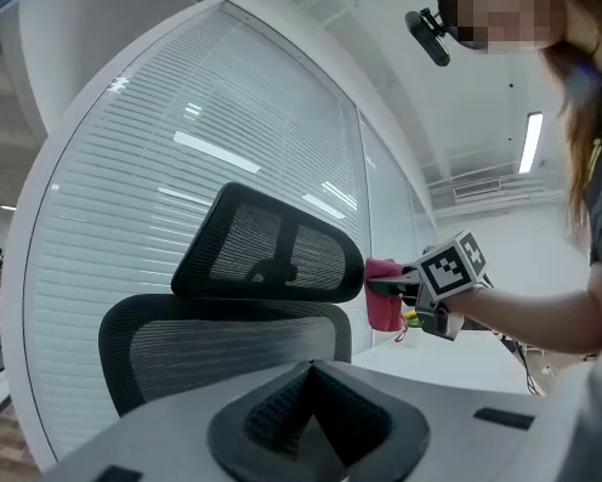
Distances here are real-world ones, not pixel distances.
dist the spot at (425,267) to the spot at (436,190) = 4035 mm.
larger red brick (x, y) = Not visible.
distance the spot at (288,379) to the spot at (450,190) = 4342 mm.
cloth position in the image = (384,300)
